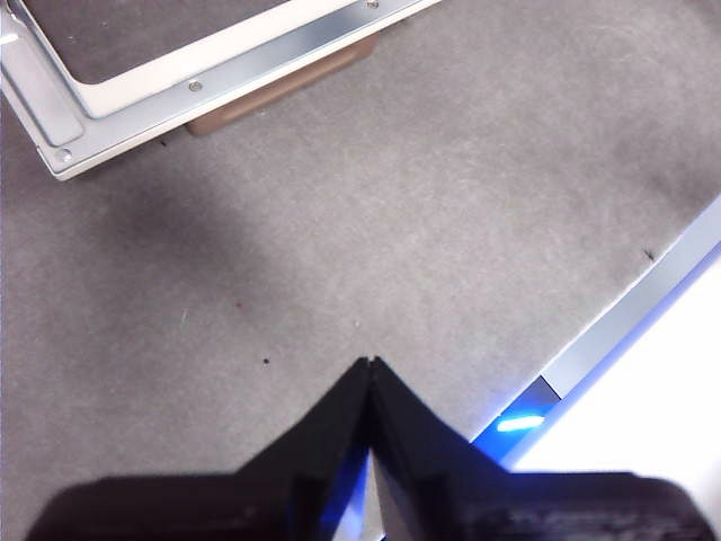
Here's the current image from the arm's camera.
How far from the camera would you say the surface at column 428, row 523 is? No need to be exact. 0.06 m.
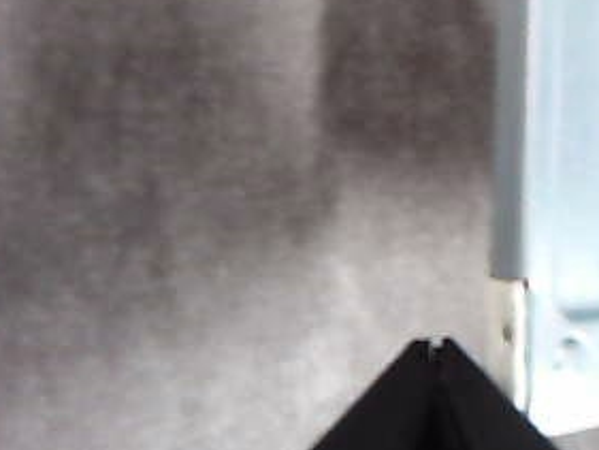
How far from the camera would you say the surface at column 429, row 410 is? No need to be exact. 0.11 m.
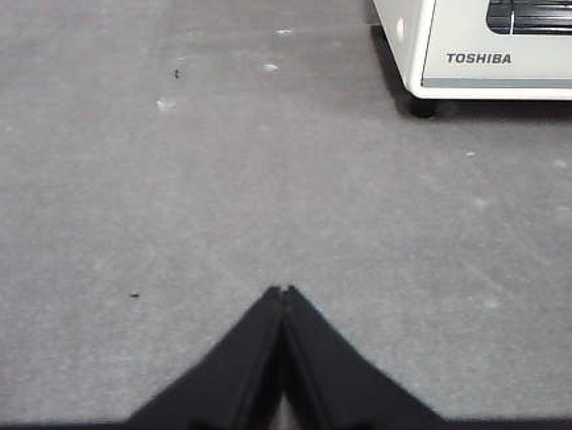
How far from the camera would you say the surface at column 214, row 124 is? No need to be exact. 0.40 m.
